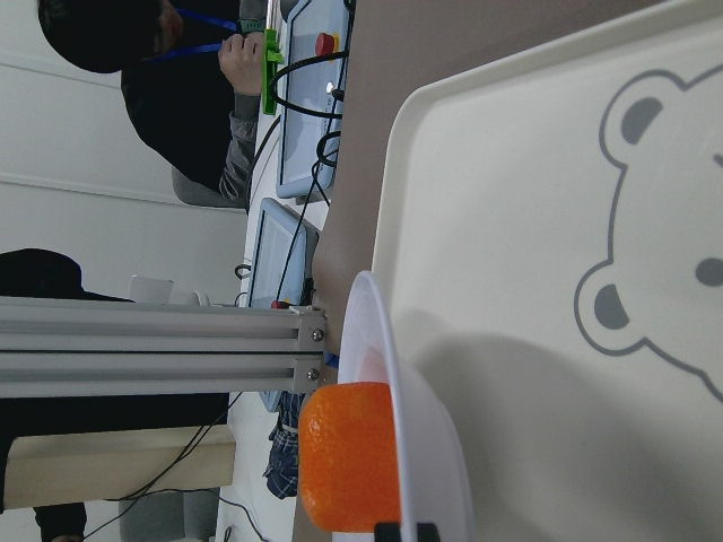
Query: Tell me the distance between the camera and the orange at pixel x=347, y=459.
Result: 18.9 centimetres
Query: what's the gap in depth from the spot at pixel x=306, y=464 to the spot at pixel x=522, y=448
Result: 3.0 centimetres
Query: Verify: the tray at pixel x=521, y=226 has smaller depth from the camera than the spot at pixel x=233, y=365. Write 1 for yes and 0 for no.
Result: 1
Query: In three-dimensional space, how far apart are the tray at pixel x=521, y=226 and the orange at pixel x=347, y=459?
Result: 12.9 centimetres
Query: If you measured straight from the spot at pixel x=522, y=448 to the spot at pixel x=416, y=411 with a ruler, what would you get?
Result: 8.1 centimetres
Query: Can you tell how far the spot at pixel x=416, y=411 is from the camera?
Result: 17.7 centimetres
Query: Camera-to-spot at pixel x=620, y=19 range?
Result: 18.9 centimetres
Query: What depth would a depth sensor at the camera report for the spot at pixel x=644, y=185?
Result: 18.8 centimetres
